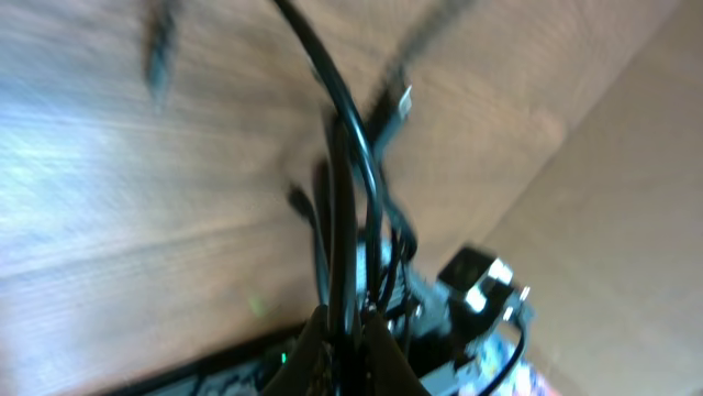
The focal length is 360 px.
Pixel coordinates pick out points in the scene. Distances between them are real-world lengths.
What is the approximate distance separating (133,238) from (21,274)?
0.058m

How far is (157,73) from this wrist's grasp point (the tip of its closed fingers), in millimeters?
160

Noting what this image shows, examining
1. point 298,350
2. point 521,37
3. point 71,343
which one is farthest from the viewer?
point 521,37

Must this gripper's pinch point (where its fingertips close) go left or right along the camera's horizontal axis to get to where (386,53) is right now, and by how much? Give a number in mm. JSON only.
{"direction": "right", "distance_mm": 26}

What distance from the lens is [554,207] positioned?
0.733 meters

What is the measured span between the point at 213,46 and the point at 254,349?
1.207ft

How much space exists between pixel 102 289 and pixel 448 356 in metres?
0.240

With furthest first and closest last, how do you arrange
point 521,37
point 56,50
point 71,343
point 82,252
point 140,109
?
point 521,37, point 71,343, point 82,252, point 140,109, point 56,50

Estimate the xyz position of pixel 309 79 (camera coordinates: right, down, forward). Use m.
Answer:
(-0.029, -0.079, 0.237)

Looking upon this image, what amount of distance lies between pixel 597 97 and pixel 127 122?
747mm

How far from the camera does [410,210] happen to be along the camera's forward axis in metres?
0.476

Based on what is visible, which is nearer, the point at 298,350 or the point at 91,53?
the point at 298,350

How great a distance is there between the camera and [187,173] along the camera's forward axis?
22.7 cm

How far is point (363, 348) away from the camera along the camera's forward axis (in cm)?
7.1

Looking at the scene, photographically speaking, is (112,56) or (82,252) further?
(82,252)

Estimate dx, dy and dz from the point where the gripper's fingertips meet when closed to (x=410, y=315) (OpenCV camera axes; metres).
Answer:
(0.038, 0.042, 0.135)

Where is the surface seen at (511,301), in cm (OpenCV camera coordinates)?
(11.2, 7.3, 25.1)

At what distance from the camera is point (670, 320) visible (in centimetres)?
61.8

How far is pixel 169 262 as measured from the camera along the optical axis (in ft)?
0.882

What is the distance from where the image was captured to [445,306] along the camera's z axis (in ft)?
0.808

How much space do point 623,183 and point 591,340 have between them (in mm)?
315

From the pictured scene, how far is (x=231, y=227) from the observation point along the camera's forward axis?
0.285 meters

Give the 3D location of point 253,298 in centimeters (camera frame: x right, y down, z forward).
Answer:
(-10.5, 10.6, 37.7)

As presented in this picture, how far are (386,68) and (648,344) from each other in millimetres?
728

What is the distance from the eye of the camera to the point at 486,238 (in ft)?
2.730

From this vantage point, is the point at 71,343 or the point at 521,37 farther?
the point at 521,37

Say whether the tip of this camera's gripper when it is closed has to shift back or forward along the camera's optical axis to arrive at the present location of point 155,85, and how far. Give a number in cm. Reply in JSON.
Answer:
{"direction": "forward", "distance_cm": 8.6}
